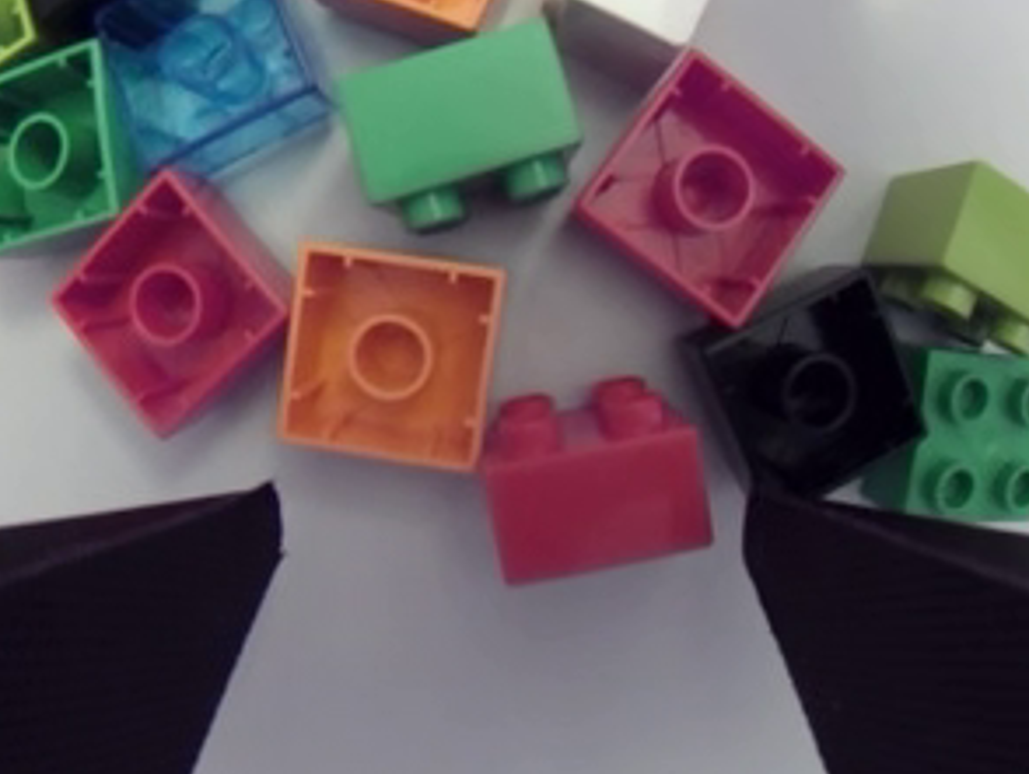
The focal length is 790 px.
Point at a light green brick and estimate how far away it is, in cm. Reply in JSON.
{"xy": [985, 250], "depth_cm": 10.9}
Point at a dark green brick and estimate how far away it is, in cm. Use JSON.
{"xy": [985, 425], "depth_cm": 12.3}
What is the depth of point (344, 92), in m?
0.108
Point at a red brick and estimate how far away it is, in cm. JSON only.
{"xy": [596, 488], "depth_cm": 11.1}
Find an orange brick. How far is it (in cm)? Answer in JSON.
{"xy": [393, 358], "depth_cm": 12.4}
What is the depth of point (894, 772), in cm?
6.8
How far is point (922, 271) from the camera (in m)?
0.120
